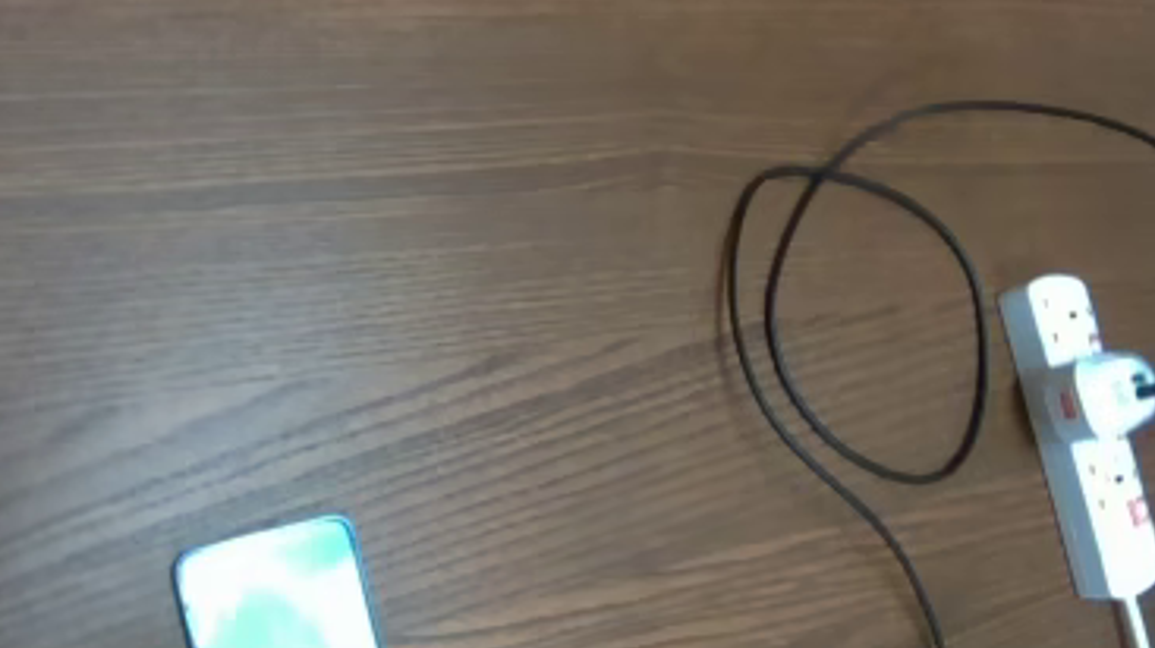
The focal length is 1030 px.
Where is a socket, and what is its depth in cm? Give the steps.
Location: (1046, 309)
Edges: (1040, 278), (1126, 600)
Size in the image = √((1126 - 1040)² + (600 - 278)²) = 333 px
Real size ≈ 21.0 cm
Depth = focal length · real size / size in the image = 1030 · 21.0 / 333 = 65.0 cm
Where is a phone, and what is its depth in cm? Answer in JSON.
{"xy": [269, 589], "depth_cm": 43.1}
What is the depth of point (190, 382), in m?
0.439
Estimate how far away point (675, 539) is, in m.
0.530
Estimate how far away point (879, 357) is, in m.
0.615
